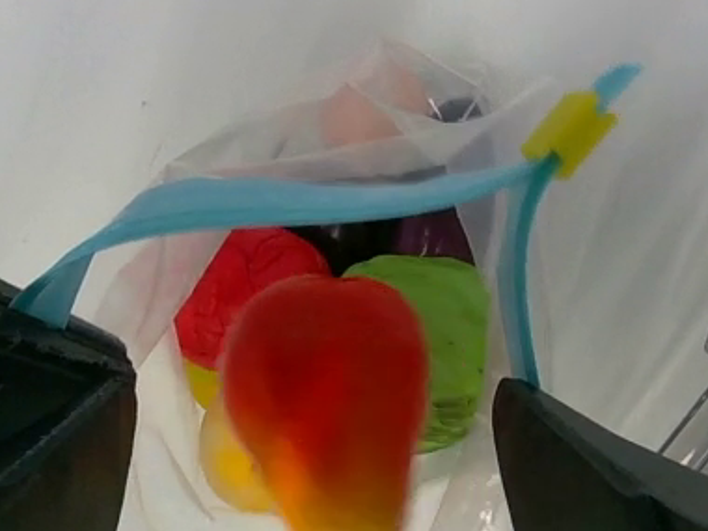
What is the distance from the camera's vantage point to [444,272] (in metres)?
0.27

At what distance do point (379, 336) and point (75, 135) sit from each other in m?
0.32

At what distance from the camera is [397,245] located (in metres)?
0.30

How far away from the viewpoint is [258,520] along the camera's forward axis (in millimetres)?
379

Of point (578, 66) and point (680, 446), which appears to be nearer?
point (680, 446)

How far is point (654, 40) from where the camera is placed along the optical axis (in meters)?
0.34

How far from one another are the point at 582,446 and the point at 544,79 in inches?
11.01

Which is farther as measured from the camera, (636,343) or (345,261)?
(636,343)

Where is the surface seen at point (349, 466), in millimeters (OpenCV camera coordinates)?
(-1, 47, 168)

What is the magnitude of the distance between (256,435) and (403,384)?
3.8 cm

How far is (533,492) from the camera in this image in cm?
12.3

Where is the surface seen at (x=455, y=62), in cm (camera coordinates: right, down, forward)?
(5.0, -10.0, 36.7)

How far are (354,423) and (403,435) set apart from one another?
1.3cm

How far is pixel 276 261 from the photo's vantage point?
28.3 cm

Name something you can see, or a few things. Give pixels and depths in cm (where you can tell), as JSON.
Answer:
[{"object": "yellow slider", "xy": [569, 129]}, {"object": "red-orange pear-shaped fruit", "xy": [330, 407], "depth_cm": 17.0}]

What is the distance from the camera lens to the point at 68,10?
1.449 feet

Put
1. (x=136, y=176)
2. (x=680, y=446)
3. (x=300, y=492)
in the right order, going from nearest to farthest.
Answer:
(x=300, y=492) → (x=680, y=446) → (x=136, y=176)

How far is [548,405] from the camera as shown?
0.12 metres
